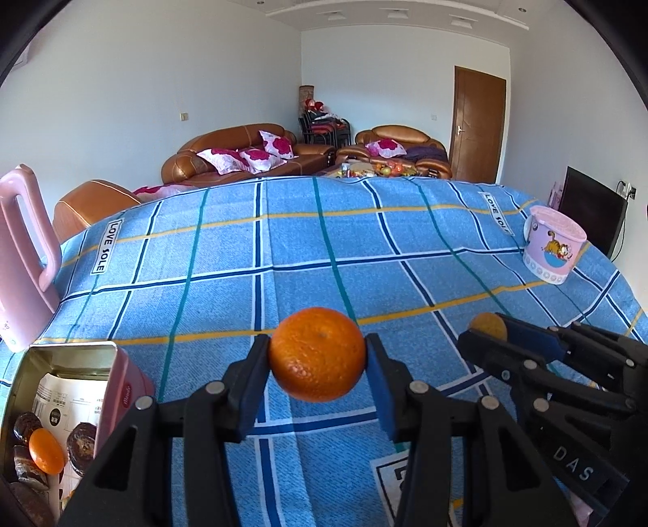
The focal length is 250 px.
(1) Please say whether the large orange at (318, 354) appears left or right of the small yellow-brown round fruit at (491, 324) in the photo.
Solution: left
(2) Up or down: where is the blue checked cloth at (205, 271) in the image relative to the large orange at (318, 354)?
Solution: up
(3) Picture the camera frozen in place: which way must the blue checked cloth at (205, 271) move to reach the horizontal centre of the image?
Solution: right
